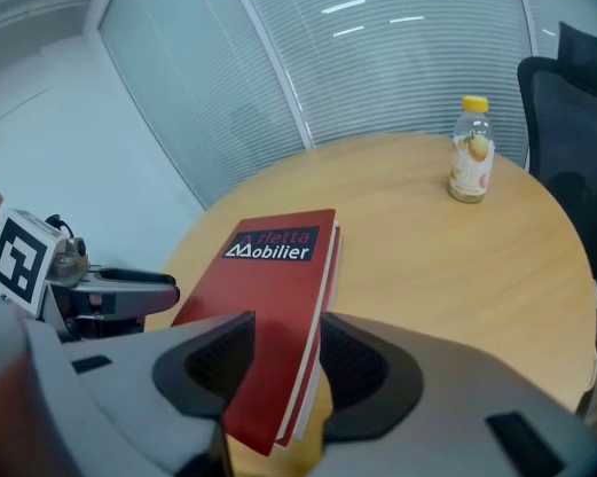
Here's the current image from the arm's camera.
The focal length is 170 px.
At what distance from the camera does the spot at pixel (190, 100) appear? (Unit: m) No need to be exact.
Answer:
The depth is 0.69 m.
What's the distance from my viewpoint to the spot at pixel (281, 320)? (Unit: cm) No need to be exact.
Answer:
It's 15 cm away.
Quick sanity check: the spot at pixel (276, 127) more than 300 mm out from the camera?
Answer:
yes
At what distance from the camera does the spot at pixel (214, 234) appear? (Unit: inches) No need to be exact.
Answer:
It's about 19 in away.
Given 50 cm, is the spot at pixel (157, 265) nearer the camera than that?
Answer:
no
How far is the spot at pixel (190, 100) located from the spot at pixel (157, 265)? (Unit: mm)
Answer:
About 1177 mm apart.
